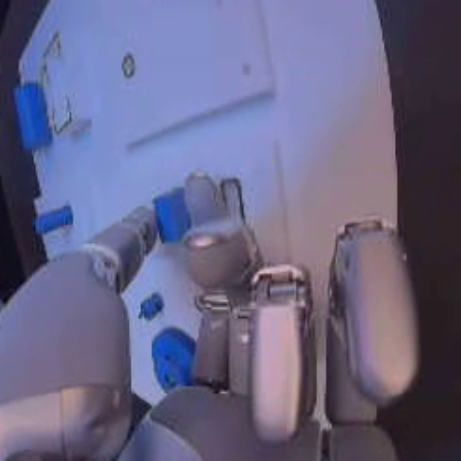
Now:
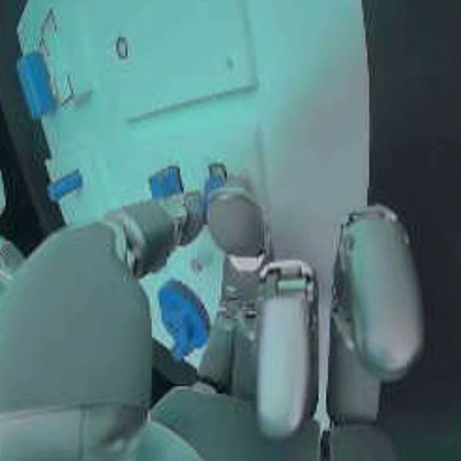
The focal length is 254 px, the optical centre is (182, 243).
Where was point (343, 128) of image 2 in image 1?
[366, 128]
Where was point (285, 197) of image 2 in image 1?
[306, 211]
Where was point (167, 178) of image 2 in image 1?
[171, 202]
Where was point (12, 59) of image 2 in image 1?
[10, 91]
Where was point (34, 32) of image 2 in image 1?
[36, 61]
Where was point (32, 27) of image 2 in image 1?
[35, 56]
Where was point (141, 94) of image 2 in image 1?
[146, 112]
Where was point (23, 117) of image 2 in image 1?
[15, 153]
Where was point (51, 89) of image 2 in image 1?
[48, 119]
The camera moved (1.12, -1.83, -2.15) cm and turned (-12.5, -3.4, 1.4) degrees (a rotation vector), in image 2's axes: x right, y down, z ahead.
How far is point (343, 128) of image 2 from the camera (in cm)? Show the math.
Match in image 1: (366, 128)
Lens distortion: too large to triangulate
Depth ≈ 9.2 cm
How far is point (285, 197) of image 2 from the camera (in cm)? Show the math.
Match in image 1: (306, 211)
Lens distortion: too large to triangulate
Depth ≈ 12.6 cm
